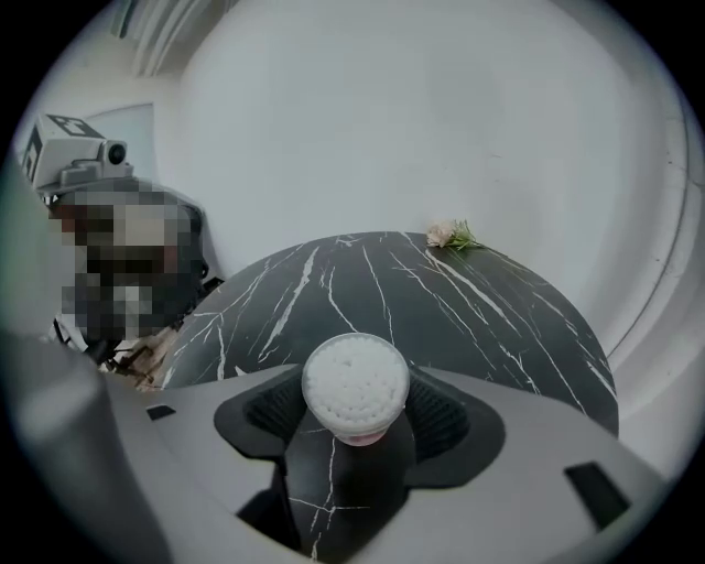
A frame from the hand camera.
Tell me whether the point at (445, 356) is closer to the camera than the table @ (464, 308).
yep
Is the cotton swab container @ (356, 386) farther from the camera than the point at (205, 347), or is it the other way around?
point at (205, 347)
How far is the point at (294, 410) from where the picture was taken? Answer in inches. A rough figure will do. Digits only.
3
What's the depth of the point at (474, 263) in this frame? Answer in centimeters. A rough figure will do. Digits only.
39
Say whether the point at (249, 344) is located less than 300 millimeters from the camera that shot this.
yep
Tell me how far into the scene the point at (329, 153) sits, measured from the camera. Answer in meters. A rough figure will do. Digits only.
0.58
